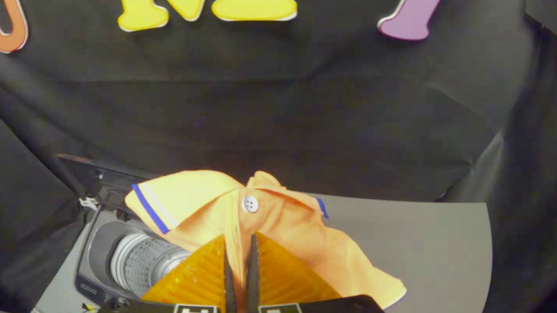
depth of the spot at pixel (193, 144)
~72.7 cm.

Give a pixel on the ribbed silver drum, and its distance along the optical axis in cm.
(140, 259), 53.2 cm

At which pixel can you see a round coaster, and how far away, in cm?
Can't see any round coaster.

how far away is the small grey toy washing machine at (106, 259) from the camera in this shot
~45.1 cm.

